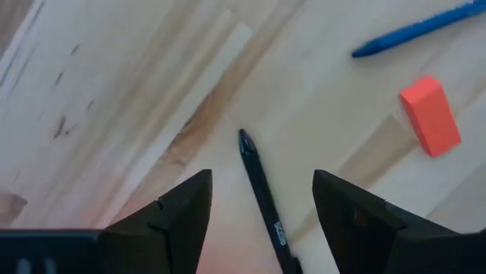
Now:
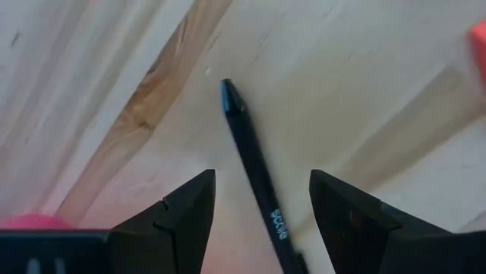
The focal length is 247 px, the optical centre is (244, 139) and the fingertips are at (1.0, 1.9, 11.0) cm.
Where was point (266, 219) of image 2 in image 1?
[270, 229]
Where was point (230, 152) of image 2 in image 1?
[244, 182]
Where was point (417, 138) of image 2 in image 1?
[373, 164]
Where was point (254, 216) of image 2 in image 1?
[260, 228]
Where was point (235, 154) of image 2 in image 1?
[247, 183]
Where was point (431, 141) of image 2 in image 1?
[384, 167]
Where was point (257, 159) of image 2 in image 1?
[264, 185]
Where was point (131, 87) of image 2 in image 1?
[171, 136]
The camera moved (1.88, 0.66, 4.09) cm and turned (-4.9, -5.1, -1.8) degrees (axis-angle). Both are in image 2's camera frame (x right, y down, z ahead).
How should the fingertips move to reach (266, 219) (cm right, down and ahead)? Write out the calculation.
Match in image 1: (270, 229)
Lens distortion: small
With the camera's turn undone = (270, 229) rotated by (4.9, 5.1, 1.8) degrees = (289, 208)
Disparity in x = 289 − 266 = 23 px
Pixels from centre = 289 − 244 = 45 px
Depth = (focal length × move right − pixels from centre × move ahead) / disparity = (247 × 1.88 − 45 × 4.09) / 23 = (464.36 − 184.05) / 23 = 280.31 / 23 = 12.2 cm
Right of the camera = (x − centre x) × depth / focal length = (266 − 244) × 12.2 / 247 = 1.1 cm
Down from the camera = (y − centre y) × depth / focal length = (219 − 139) × 12.2 / 247 = 4.0 cm
Offset = (right, down, depth) − fingertips = (1.1, 4.0, 12.2) − (1.0, 1.9, 11.0) = (0.1, 2.1, 1.2) cm
If I closed now, would that point be between the fingertips? no
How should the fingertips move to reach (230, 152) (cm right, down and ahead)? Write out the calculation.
Match in image 1: (244, 182)
Lens distortion: small
With the camera's turn undone = (244, 182) rotated by (4.9, 5.1, 1.8) degrees = (265, 161)
Disparity in x = 265 − 230 = 35 px
Pixels from centre = 265 − 244 = 21 px
Depth = (focal length × move right − pixels from centre × move ahead) / disparity = (247 × 1.88 − 21 × 4.09) / 35 = (464.36 − 85.89) / 35 = 378.47 / 35 = 10.8 cm
Right of the camera = (x − centre x) × depth / focal length = (230 − 244) × 10.8 / 247 = -0.6 cm
Down from the camera = (y − centre y) × depth / focal length = (152 − 139) × 10.8 / 247 = 0.6 cm
Offset = (right, down, depth) − fingertips = (-0.6, 0.6, 10.8) − (1.0, 1.9, 11.0) = (-1.6, -1.3, -0.2) cm
If I closed now, would that point be between the fingertips? maybe
